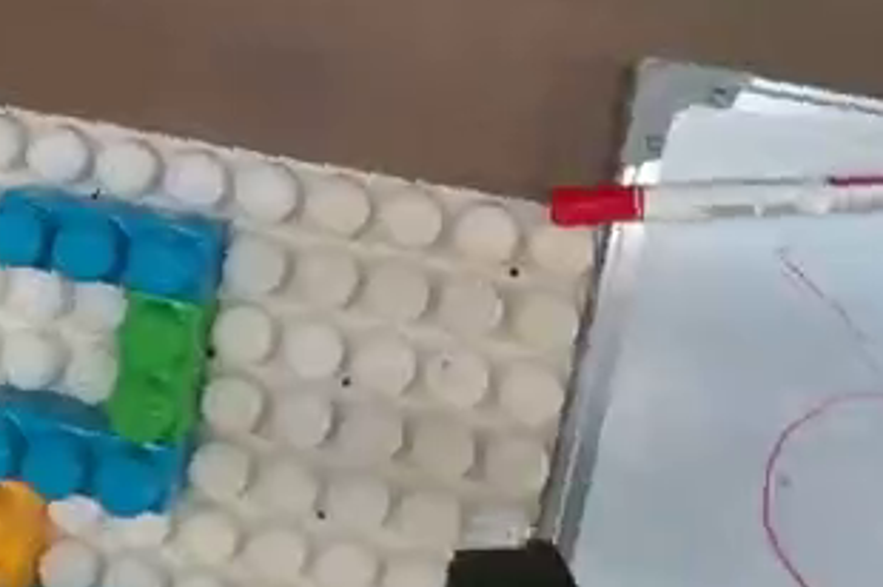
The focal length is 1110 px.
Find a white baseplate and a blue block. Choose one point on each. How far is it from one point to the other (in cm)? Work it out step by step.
White baseplate: pixel (397, 323), depth ≈ 47.7 cm
Blue block: pixel (55, 443), depth ≈ 46.3 cm
Difference across the image ≈ 15.3 cm
Depth difference = 47.7 − 46.3 = 1.4 cm
Straight-line distance = √(difference across the image² + depth difference²) = √(15.3² + 1.4²) = 15.4 cm
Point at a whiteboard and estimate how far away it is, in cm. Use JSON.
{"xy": [870, 514], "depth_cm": 45.7}
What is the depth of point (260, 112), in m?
0.507
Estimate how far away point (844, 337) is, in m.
0.451
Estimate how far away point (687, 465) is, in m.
0.466
